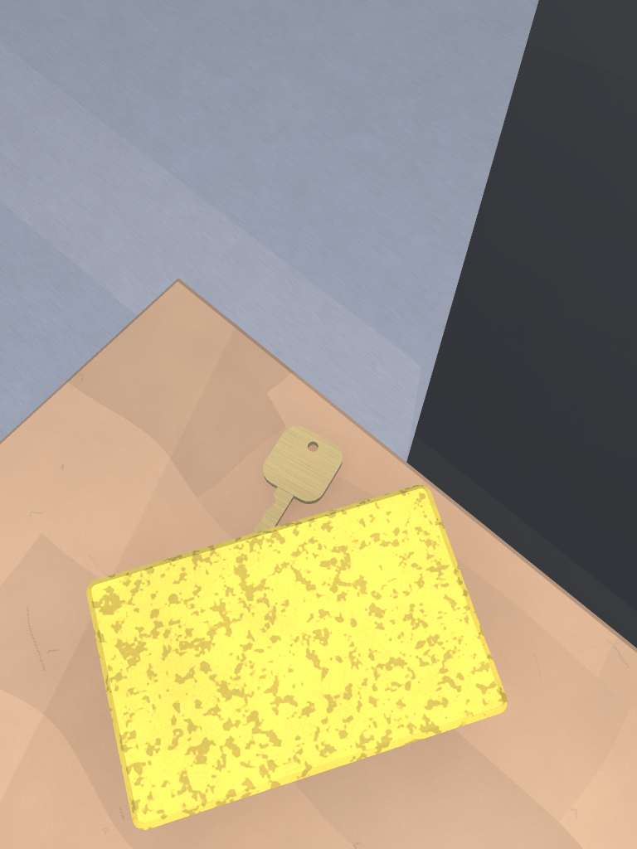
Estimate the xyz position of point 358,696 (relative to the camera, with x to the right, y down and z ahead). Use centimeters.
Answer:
(1.2, 8.1, 25.0)

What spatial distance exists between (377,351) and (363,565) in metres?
1.093

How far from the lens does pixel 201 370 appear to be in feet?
1.080

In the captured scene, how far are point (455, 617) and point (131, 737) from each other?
0.103 metres

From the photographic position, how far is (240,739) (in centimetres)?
24.6

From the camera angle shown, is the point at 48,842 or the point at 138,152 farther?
the point at 138,152

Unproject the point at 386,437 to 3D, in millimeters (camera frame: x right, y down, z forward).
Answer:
(103, 20, 1289)

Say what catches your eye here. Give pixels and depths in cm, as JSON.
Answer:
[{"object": "key", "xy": [299, 472], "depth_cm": 31.0}]

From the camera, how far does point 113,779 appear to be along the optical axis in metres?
0.275

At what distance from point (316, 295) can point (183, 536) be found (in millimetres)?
1106

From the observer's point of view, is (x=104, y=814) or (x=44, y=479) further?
(x=44, y=479)

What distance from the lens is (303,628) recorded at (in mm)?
257

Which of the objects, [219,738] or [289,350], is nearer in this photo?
[219,738]

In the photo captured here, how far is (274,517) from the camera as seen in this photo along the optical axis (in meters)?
0.304

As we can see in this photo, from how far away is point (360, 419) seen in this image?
1299 millimetres

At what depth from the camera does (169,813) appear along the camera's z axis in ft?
0.783

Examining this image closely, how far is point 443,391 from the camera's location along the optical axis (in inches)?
38.41

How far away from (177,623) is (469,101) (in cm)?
146.0
